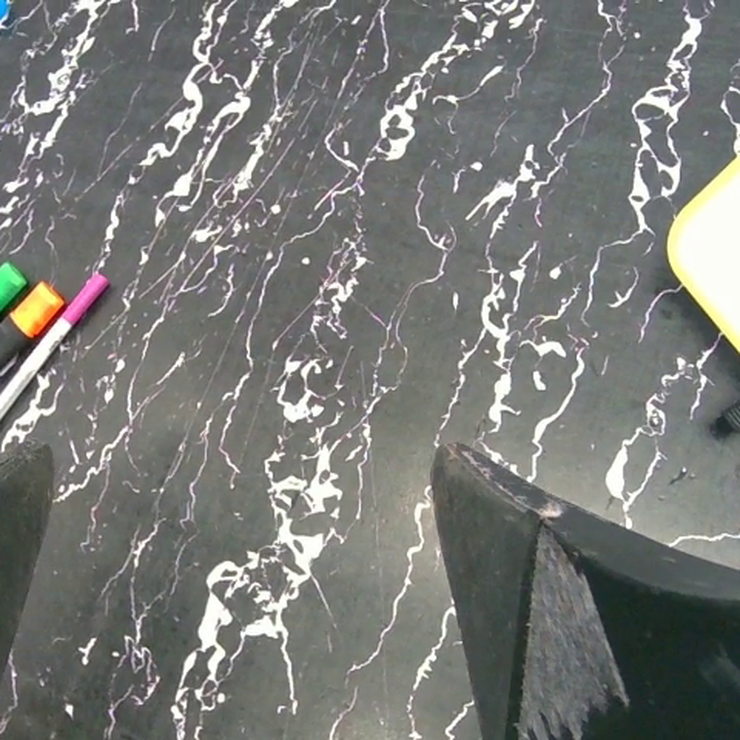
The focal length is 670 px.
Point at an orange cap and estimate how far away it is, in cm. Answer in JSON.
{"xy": [36, 312], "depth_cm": 48.1}
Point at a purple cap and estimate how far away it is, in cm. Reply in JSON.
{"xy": [94, 285], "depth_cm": 48.0}
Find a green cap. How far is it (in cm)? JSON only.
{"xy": [3, 285], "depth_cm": 49.8}
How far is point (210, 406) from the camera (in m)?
0.43
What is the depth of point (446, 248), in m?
0.42
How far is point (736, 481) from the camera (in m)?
0.33
